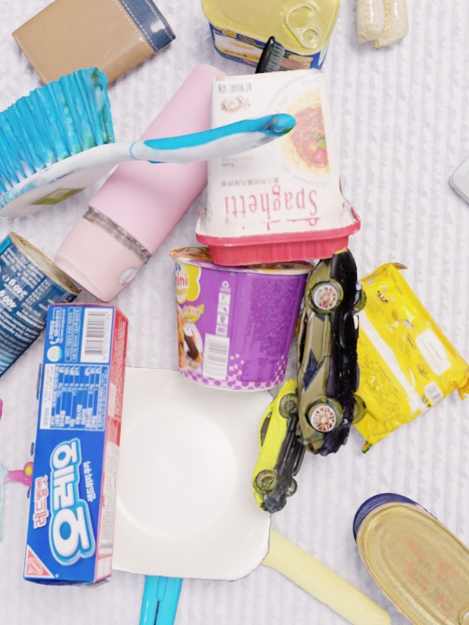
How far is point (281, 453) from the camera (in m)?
0.60
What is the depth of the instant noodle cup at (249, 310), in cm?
62.5
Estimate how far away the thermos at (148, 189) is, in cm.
64.3
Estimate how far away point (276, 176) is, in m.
0.51
